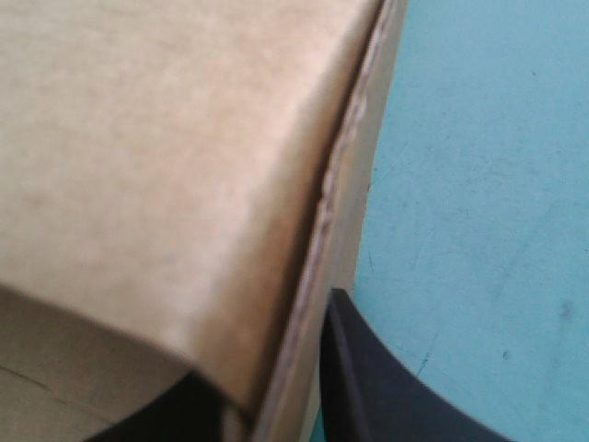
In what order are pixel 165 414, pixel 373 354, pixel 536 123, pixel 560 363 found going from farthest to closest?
pixel 536 123, pixel 560 363, pixel 373 354, pixel 165 414

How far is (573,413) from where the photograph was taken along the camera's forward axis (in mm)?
202

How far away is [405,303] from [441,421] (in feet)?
0.562

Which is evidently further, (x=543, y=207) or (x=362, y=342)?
(x=543, y=207)

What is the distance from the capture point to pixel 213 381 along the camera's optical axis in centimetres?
7.5

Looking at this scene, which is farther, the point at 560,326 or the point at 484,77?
the point at 484,77

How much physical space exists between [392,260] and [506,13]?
18.6 centimetres

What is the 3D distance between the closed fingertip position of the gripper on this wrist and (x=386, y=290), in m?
0.122

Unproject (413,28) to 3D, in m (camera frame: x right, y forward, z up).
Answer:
(0.080, 0.305, 0.114)

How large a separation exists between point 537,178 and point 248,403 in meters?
0.233

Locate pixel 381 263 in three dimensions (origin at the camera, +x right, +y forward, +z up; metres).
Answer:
(0.046, 0.241, -0.034)

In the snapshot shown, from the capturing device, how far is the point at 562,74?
0.907 feet

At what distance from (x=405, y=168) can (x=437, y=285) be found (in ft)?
0.227

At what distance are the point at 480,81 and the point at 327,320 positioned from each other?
0.762ft

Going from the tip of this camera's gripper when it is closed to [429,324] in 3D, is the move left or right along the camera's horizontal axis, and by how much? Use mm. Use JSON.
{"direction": "right", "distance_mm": 65}

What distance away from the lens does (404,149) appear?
10.54 inches

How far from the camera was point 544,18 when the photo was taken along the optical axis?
0.295m

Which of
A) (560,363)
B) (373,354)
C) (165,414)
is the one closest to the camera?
(165,414)

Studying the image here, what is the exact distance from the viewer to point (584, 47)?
28.2 centimetres

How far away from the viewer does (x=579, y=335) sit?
0.215 metres

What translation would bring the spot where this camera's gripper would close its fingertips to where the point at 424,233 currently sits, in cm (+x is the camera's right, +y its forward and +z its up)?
(6.9, 12.3, 1.4)

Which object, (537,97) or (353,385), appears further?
(537,97)

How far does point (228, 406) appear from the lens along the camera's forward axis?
0.222 ft

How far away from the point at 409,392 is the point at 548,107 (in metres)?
0.250

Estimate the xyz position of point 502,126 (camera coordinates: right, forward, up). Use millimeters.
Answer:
(121, 266, 42)

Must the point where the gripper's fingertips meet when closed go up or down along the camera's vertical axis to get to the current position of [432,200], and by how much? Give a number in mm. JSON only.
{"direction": "up", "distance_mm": 32}

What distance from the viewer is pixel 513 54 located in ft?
0.939
